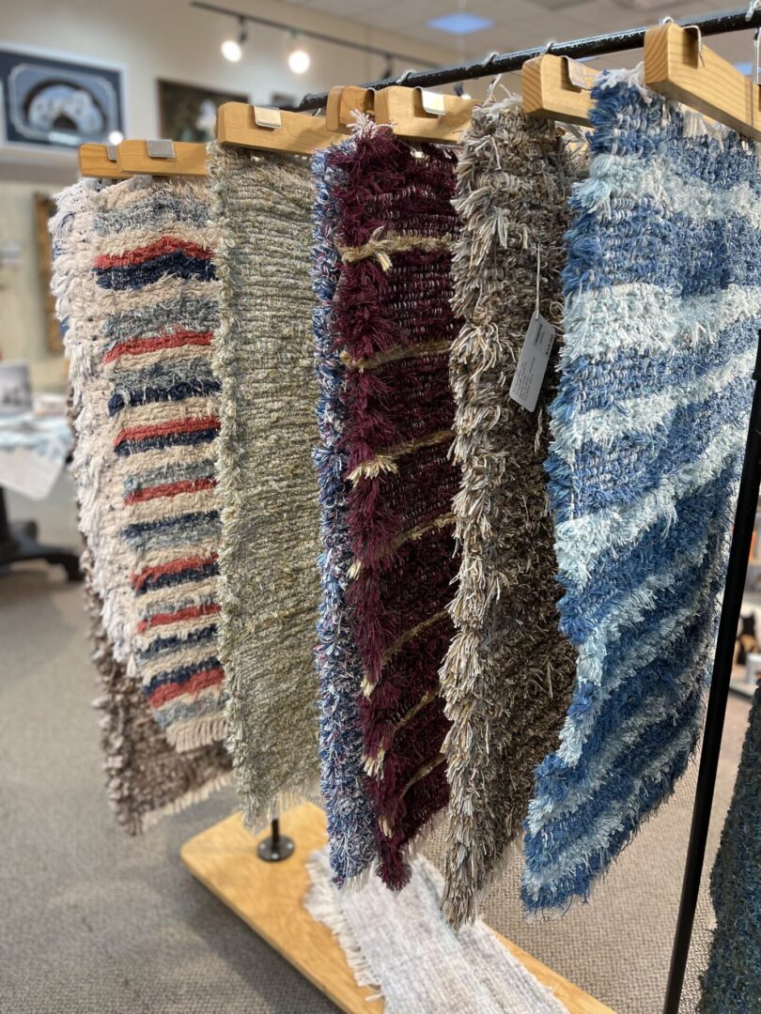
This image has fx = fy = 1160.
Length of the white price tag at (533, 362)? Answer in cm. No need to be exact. 9cm
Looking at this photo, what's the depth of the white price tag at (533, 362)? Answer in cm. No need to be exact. 115cm
